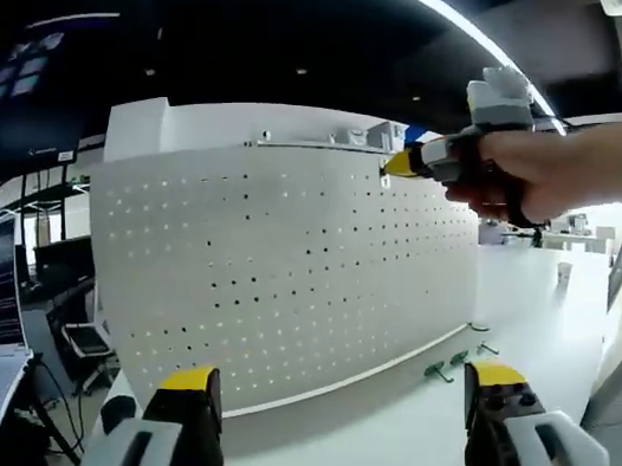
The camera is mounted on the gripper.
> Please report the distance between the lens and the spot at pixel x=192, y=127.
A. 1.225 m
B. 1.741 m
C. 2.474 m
C.
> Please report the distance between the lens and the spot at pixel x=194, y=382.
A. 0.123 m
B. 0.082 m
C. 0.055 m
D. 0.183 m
B.
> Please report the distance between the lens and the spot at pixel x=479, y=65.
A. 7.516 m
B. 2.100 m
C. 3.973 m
B.
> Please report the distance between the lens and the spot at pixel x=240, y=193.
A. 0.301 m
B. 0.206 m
A.
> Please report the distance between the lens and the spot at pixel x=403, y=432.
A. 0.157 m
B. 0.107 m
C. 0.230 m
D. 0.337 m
C.
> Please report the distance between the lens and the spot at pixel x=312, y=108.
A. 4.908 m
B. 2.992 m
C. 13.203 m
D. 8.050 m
B.
